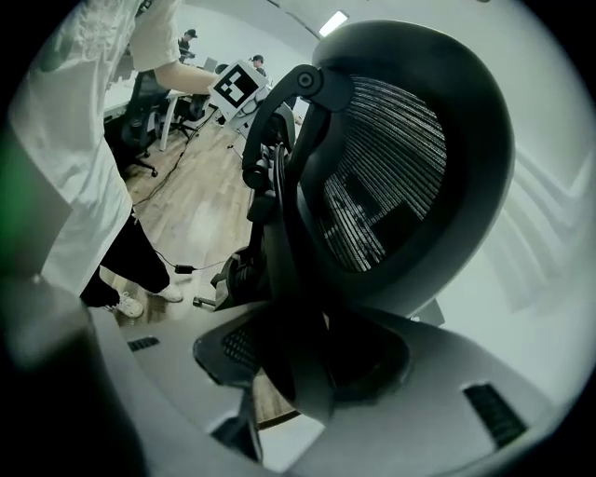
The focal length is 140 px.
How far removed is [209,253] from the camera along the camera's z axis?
38.66 inches

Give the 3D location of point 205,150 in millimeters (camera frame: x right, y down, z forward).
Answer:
(-1349, -1250, 1612)

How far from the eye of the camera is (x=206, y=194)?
125.5 centimetres

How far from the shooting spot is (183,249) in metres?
0.870

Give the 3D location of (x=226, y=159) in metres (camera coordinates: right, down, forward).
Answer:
(-1.067, -1.143, 1.785)

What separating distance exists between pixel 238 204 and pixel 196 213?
482 mm

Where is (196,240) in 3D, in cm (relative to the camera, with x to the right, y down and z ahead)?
(-80.8, 2.7, 96.9)

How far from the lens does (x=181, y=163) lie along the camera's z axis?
1232 mm

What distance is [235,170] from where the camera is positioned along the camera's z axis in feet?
5.800

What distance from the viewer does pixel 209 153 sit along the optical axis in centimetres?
162.8

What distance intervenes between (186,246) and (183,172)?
3.038 feet

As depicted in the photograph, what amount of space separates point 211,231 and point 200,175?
78.5cm

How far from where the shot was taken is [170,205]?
953mm

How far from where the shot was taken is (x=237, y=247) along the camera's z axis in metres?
1.169

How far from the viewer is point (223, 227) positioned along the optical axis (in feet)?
3.886
